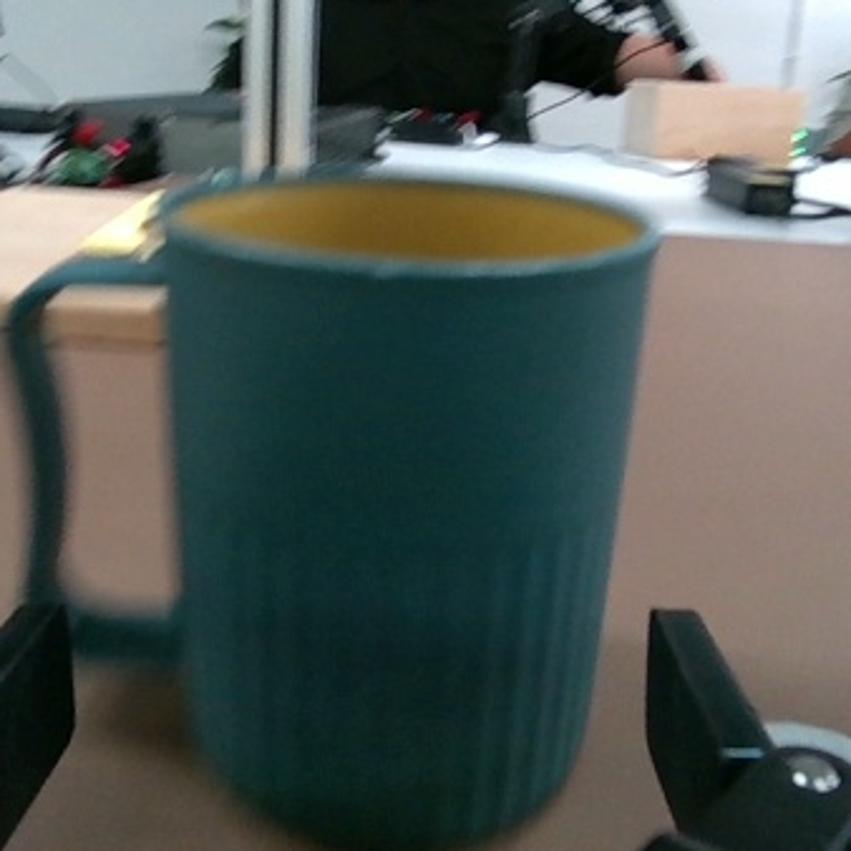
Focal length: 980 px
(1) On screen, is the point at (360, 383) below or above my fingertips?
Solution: above
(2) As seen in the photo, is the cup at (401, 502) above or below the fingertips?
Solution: above
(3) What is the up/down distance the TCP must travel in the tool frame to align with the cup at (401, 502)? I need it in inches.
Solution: 1.4 in up
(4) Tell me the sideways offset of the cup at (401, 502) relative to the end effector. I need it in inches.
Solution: 0.3 in right
